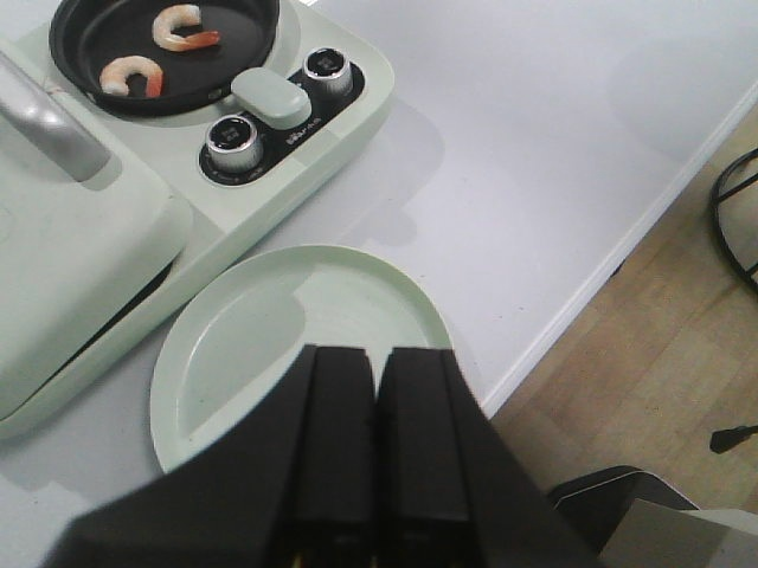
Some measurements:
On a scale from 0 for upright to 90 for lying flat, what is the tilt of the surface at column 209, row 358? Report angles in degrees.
Roughly 84 degrees.
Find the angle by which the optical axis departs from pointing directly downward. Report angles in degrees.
Roughly 26 degrees.
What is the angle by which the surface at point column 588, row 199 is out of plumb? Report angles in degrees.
Roughly 90 degrees.
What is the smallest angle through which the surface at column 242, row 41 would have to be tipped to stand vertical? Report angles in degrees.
Roughly 87 degrees.
